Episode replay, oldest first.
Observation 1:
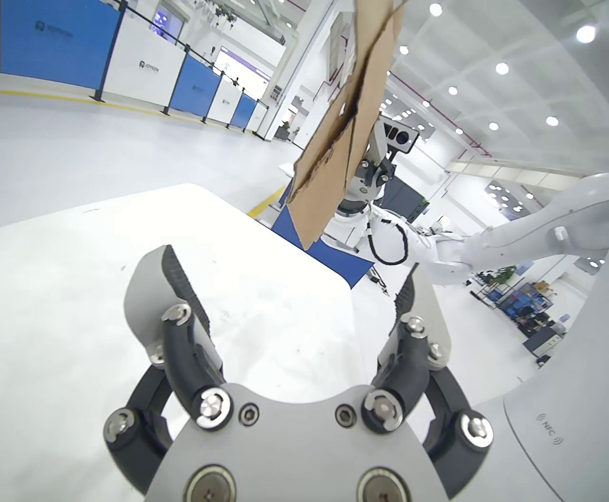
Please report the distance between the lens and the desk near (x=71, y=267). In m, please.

0.28 m.

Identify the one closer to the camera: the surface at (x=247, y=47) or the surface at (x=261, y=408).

The surface at (x=261, y=408).

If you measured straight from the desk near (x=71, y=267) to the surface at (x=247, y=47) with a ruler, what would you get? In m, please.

7.63 m.

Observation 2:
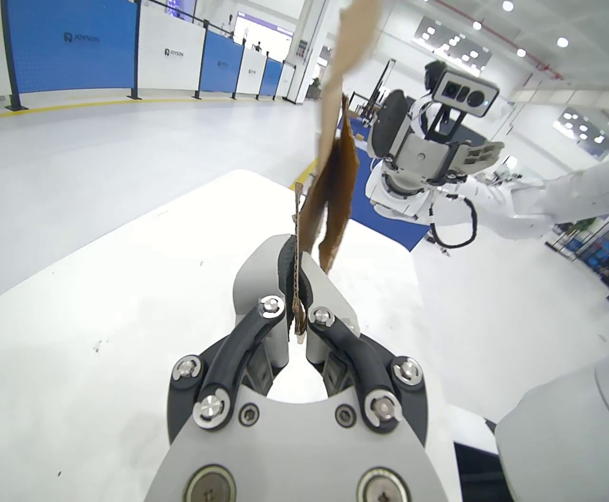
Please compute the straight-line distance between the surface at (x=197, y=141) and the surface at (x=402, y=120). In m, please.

2.79 m.

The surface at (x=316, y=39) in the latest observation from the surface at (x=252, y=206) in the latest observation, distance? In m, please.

6.62 m.

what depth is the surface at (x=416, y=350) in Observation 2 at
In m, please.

0.40 m.

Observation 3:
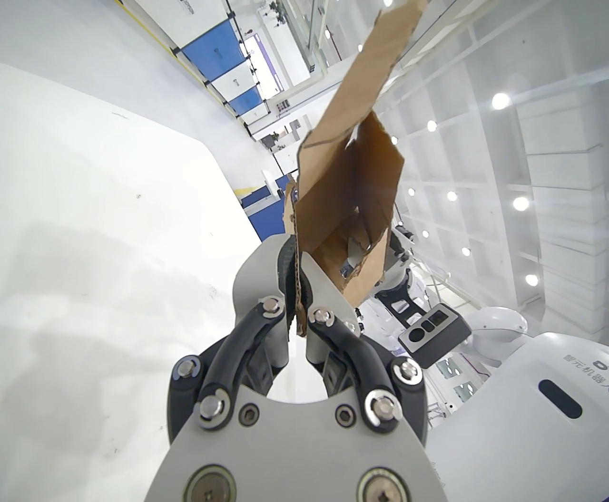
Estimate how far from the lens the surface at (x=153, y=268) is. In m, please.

0.26 m.

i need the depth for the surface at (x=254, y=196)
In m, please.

2.88 m.

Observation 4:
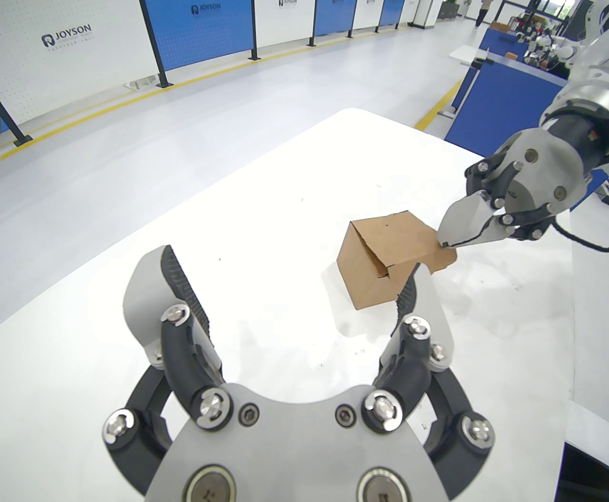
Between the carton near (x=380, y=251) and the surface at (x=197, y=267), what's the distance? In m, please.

0.23 m.

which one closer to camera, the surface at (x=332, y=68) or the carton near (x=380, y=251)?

The carton near (x=380, y=251).

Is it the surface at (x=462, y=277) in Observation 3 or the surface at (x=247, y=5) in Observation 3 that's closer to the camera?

The surface at (x=247, y=5) in Observation 3.

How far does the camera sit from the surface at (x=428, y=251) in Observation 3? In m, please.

7.00 m.

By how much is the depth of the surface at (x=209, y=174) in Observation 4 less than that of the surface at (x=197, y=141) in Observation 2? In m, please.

0.97 m.

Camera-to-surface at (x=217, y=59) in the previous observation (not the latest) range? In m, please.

3.76 m.

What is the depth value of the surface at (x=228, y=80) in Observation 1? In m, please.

4.51 m.

